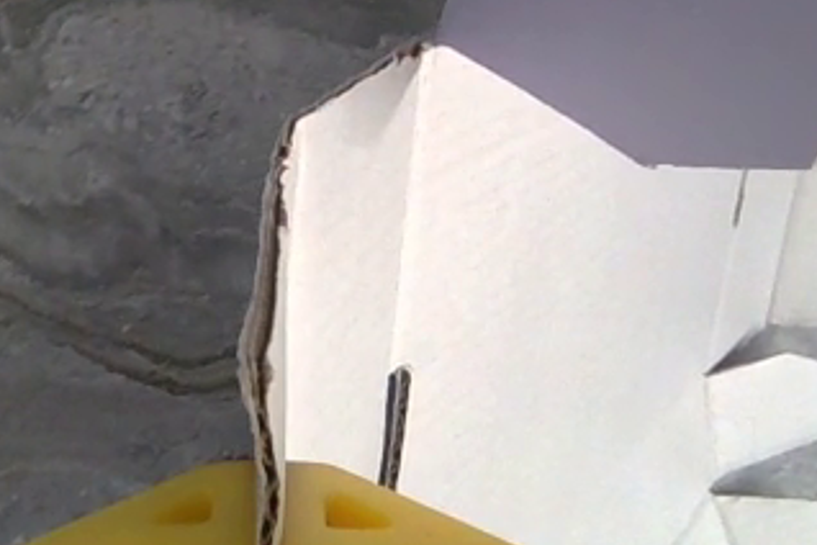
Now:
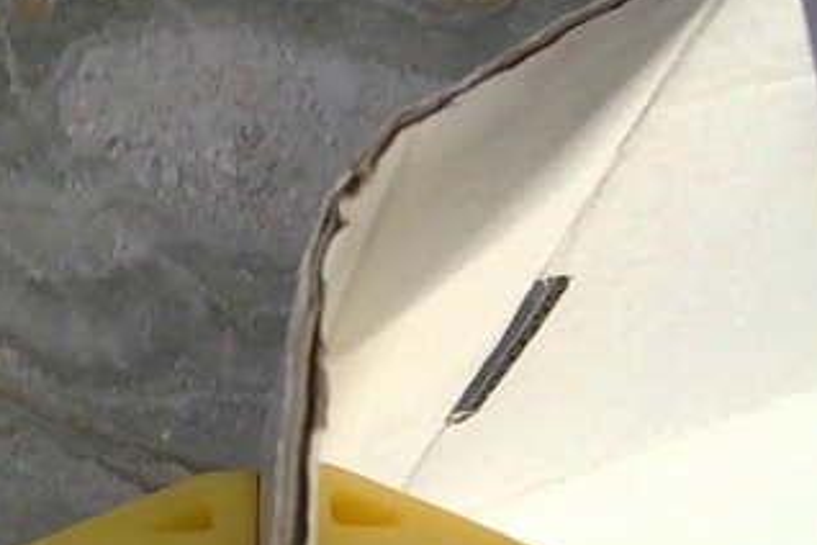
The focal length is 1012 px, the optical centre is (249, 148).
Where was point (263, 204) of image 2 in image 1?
[204, 146]
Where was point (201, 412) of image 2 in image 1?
[153, 311]
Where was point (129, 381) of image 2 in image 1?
[98, 286]
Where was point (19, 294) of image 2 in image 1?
[12, 216]
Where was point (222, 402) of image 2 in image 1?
[169, 303]
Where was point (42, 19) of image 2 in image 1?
out of view
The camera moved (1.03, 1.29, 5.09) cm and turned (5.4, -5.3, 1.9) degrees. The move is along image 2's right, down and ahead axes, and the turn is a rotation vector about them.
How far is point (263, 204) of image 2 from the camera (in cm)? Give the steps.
Same point in image 1: (204, 146)
Lens distortion: small
With the camera's turn undone = (204, 146) rotated by (-5.4, 5.3, -1.9) degrees = (299, 242)
Disparity in y = 242 − 204 = 38 px
Pixels from centre = 242 − 148 = 94 px
Depth = (focal length × move down − pixels from centre × move ahead) / disparity = (1012 × 1.29 − 94 × 5.09) / 38 = (1305.48 − 478.46) / 38 = 827.02 / 38 = 21.8 cm
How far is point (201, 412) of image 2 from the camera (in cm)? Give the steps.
Same point in image 1: (153, 311)
Lens distortion: small
With the camera's turn undone = (153, 311) rotated by (-5.4, 5.3, -1.9) degrees = (253, 411)
Disparity in x = 253 − 201 = 52 px
Pixels from centre = 253 − 249 = 4 px
Depth = (focal length × move right − pixels from centre × move ahead) / disparity = (1012 × 1.03 − 4 × 5.09) / 52 = (1042.36 − 20.36) / 52 = 1022 / 52 = 19.7 cm
